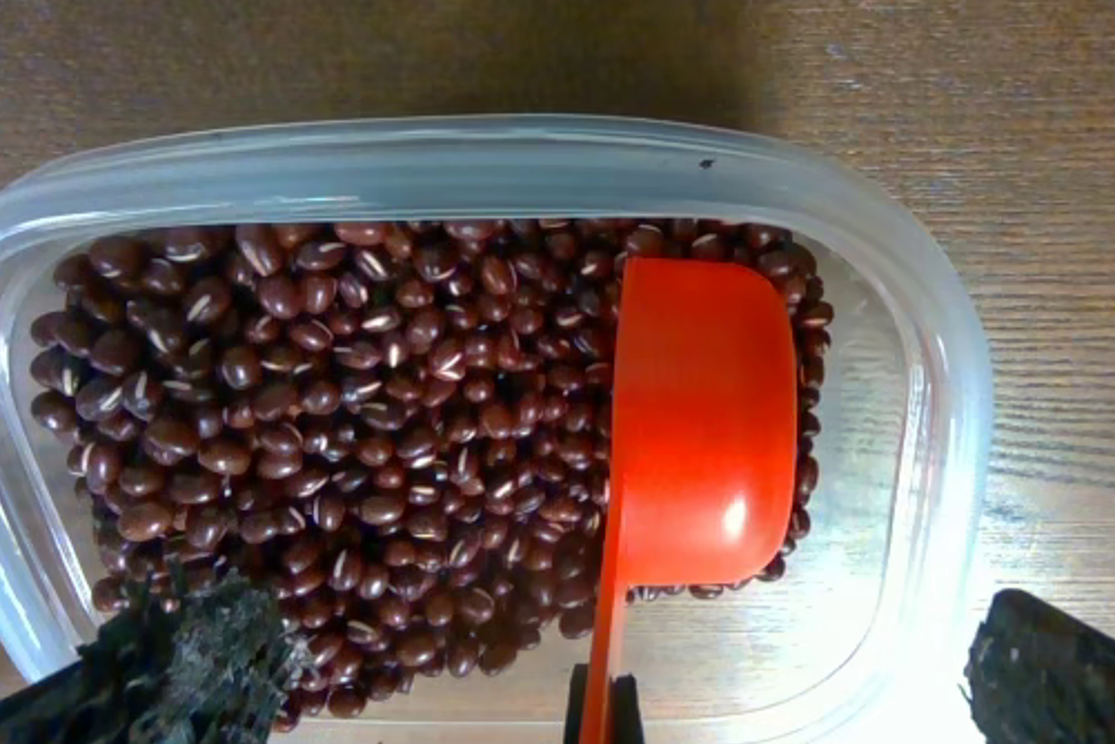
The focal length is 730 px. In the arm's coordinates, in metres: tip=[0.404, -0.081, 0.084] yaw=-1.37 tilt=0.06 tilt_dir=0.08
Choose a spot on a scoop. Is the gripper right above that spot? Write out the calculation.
Scoop: at (702, 399)
Going straight down, the gripper lands at: (638, 535)
Gap right in the image ≈ 0.009 m
Gap up in the image ≈ 0.021 m
Image right, in the arm's axes = (cos(yaw), sin(yaw)) = (cos(-1.37), sin(-1.37)) = (0.199, -0.980)
Image up, in the arm's axes = (-sin(yaw), cos(yaw)) = (0.980, 0.199)
Move = gap right × image right + gap up × image up = 0.009 × (0.199, -0.980) + 0.021 × (0.980, 0.199) = (0.022, -0.005) m
Target = tip + move = (0.404, -0.081) + (0.022, -0.005) = (0.426, -0.086) m
Length of the move = √(0.022² + (-0.005)²) = 0.023 m
Lined up (within 0.02 m)? 0.023 ≥ 0.02, so no
